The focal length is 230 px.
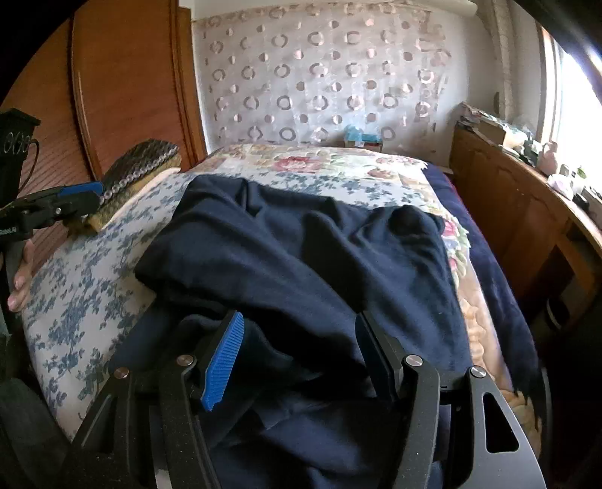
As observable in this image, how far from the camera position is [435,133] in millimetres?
1614

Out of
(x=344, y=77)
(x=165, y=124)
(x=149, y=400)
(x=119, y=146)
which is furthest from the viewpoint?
(x=344, y=77)

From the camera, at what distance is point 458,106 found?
1.39 metres

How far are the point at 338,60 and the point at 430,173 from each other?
120.7cm

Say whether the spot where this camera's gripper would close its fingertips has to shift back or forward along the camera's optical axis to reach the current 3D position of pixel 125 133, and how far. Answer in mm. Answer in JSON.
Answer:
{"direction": "forward", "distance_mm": 614}

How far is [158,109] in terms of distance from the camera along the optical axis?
895 mm

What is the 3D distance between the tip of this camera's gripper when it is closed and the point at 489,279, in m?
0.74

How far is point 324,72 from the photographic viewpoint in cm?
150.4

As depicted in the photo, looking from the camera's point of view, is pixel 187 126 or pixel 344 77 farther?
pixel 344 77

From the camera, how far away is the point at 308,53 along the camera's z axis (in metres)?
1.40

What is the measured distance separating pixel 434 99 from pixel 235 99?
1709 mm

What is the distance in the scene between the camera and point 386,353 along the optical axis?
0.259ft

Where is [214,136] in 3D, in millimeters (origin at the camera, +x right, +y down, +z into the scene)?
(-826, -1224, 2048)

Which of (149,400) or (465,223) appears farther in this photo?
(465,223)

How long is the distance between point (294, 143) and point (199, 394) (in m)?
2.21

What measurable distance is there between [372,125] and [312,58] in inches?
30.32

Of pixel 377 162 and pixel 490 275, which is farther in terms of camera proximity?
pixel 377 162

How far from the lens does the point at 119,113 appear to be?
26.03 inches

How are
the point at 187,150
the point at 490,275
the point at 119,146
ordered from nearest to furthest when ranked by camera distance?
the point at 490,275
the point at 119,146
the point at 187,150

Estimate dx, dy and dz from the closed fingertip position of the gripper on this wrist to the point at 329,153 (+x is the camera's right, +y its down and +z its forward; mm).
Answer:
(179, -680, 1216)

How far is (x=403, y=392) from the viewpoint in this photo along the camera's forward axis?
6.5cm

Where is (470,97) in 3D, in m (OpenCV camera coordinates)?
(1.445, -1.387, 1.287)

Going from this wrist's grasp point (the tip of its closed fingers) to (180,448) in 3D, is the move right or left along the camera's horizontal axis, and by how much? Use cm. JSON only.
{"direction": "left", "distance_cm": 2.9}

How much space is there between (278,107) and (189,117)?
921 mm

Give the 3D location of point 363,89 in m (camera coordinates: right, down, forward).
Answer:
(0.520, -1.387, 1.550)

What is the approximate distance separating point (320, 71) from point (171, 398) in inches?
84.40

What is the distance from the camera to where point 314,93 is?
1647mm
